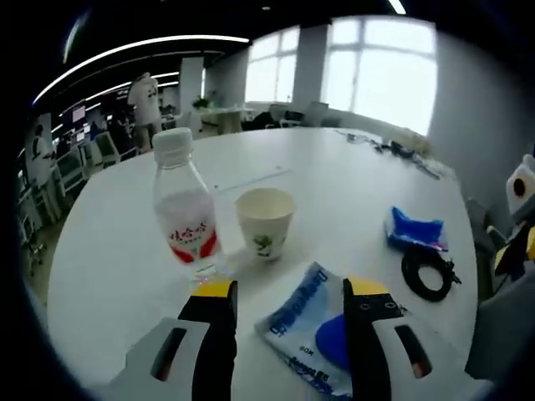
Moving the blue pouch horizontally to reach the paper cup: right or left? Left
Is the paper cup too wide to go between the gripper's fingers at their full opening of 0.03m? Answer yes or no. Yes
